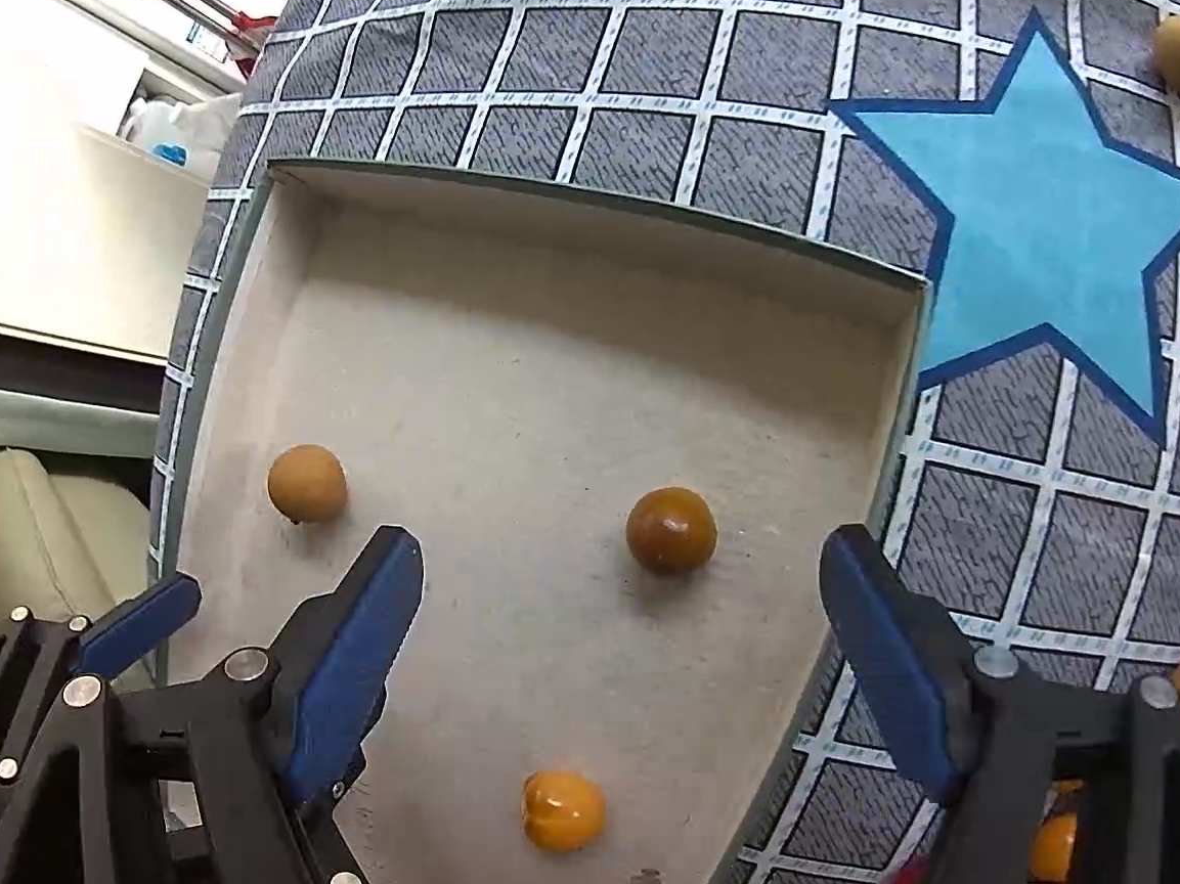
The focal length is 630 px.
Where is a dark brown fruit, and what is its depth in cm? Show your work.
Position in the image: (671, 529)
Endpoints: (628, 543), (714, 519)
Size in pixels = √((714 − 628)² + (543 − 519)²) = 89 px
Actual size ≈ 2.1 cm
Distance = focal length × actual size / size in pixels = 630 × 2.1 / 89 = 14.9 cm
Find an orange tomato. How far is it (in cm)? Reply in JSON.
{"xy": [564, 810], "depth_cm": 13.7}
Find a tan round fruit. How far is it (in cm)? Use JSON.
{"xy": [308, 483], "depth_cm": 18.0}
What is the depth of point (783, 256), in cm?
13.8
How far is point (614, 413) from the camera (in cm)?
16.9
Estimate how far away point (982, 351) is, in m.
0.145
